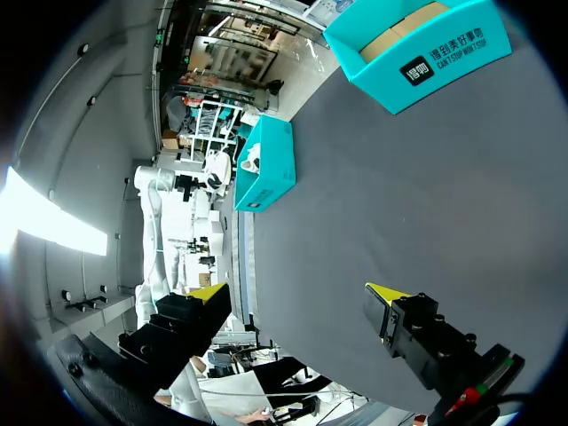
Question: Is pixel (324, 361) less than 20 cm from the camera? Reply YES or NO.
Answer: NO.

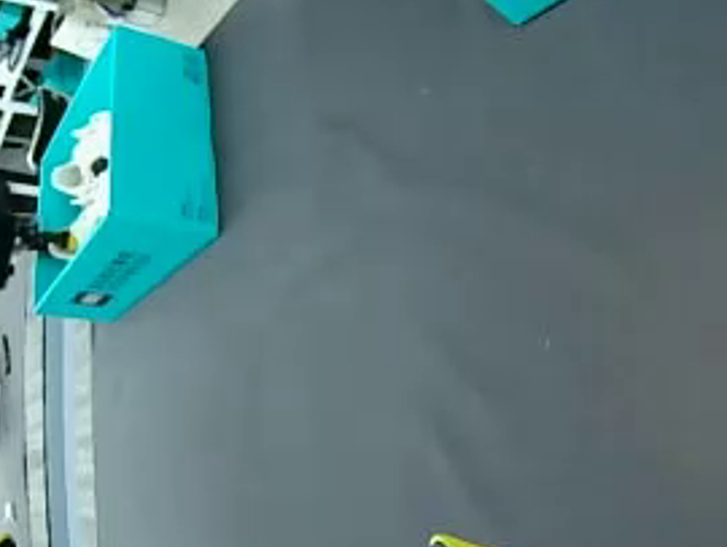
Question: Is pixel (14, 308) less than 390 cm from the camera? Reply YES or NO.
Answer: YES.

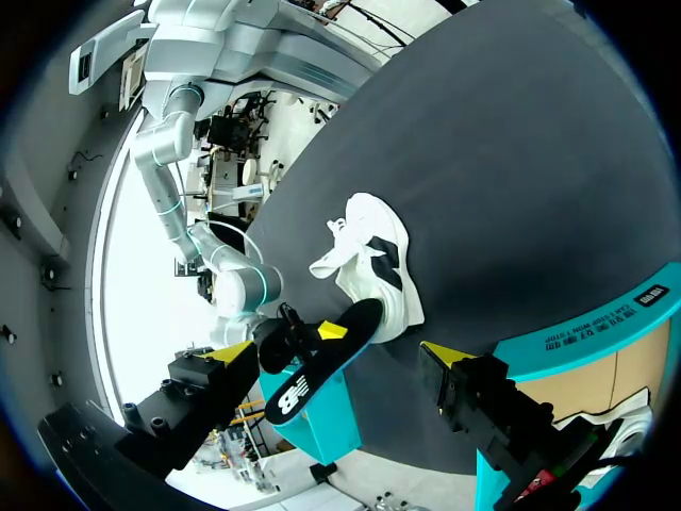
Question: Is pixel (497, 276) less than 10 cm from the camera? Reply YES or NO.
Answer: NO.

